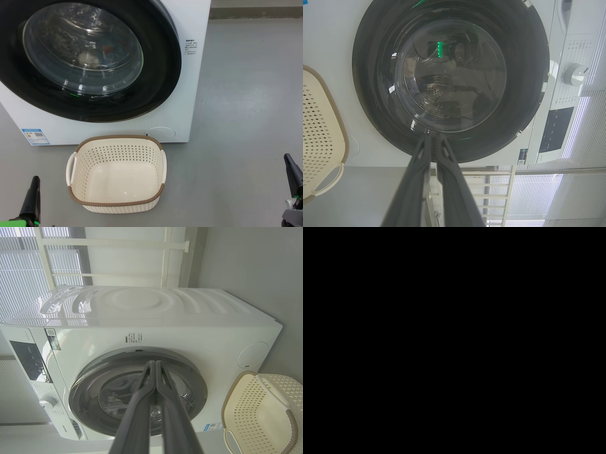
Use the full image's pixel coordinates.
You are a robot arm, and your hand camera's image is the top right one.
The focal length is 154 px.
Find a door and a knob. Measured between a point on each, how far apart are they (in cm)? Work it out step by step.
Door: at (374, 94), depth: about 40.4 cm
Knob: at (574, 73), depth: about 37.3 cm
Gap in the image plane: about 51.1 cm
Depth gap = 40.4 - 37.3 = 3.1 cm
Distance = sqrt(gap in the image plane^2 + depth gap^2) = sqrt(51.1^2 + 3.1^2) = 51.2 cm
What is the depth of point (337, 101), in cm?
46.1
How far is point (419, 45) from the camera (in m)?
0.381
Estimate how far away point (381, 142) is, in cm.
52.2
